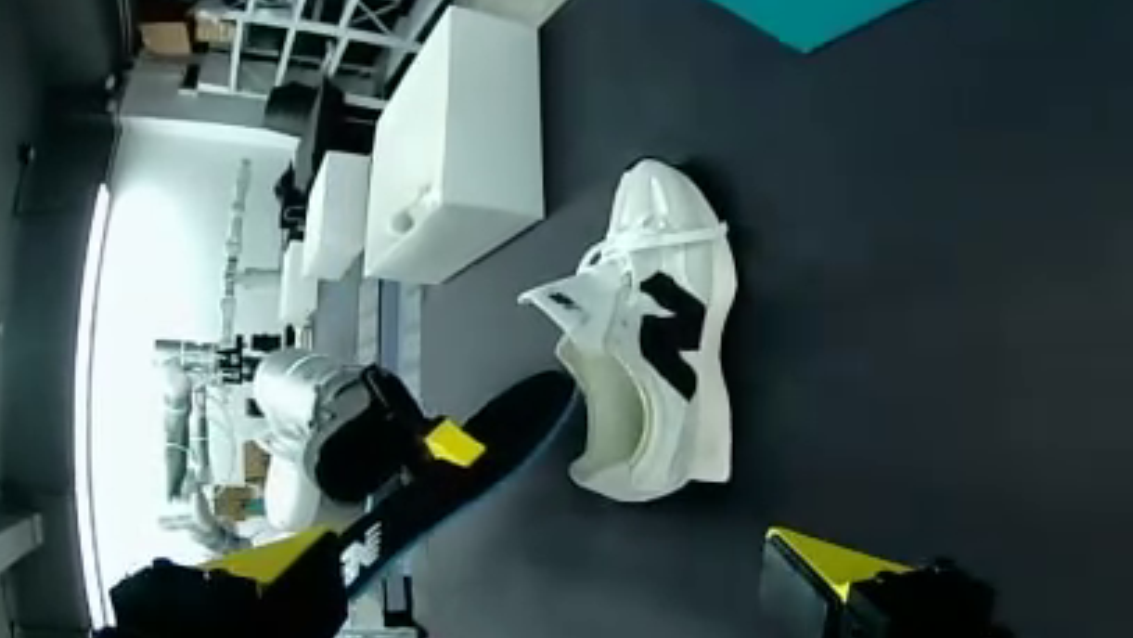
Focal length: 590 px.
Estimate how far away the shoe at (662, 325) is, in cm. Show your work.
Real span: about 14.1 cm
Endpoints: (558, 353), (728, 309)
Apparent span = sqrt((728 - 558)^2 + (353 - 309)^2) = 176 px
Depth = focal length * real span / apparent span = 590 * 14.1 / 176 = 47.3 cm
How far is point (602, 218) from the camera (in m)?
0.628
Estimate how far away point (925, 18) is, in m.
0.303
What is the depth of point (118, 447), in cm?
369.9
